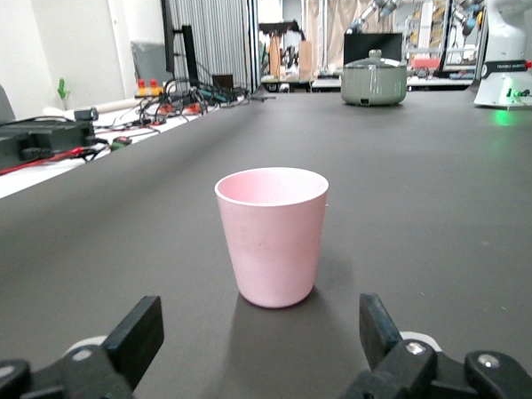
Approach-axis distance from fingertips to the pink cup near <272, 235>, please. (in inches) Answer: 1.8 inches
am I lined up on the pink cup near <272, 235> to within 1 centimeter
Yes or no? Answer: no
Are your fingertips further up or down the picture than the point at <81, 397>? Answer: up
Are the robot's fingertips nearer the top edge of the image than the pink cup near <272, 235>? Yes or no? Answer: no
